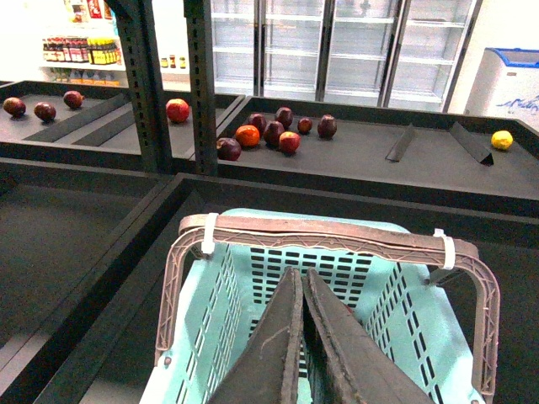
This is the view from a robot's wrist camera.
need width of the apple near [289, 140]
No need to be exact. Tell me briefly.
Roughly 8 centimetres.
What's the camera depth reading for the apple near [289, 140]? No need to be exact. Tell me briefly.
Somewhere near 121 centimetres.
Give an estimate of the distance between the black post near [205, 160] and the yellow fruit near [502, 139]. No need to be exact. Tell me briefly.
Roughly 117 centimetres.
